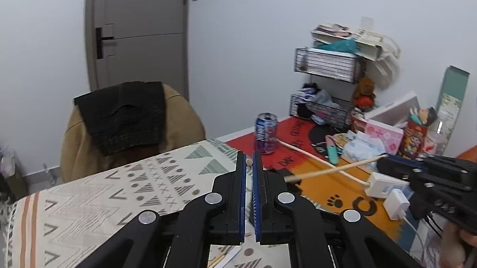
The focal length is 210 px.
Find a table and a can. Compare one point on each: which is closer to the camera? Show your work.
Table: pixel (109, 203), depth ≈ 35.8 cm
Can: pixel (266, 136), depth ≈ 59.2 cm
Compare the depths: 35.8 < 59.2
Answer: table
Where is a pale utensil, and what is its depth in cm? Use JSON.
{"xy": [226, 259], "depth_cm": 28.7}
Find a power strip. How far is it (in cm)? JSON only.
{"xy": [383, 186], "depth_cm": 38.5}
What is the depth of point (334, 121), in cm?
75.7
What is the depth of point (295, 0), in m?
0.93
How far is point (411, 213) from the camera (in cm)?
35.1
